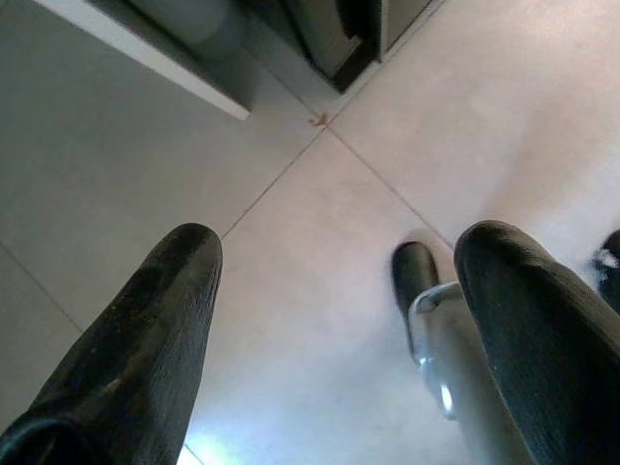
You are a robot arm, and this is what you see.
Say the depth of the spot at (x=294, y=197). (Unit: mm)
620 mm
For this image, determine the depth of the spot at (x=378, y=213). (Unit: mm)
609 mm
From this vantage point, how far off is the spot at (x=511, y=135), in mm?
574 mm
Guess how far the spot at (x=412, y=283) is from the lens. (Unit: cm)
58.1 cm
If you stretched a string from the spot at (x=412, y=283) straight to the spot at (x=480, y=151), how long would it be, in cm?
21.5 cm
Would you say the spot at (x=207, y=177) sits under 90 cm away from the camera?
yes
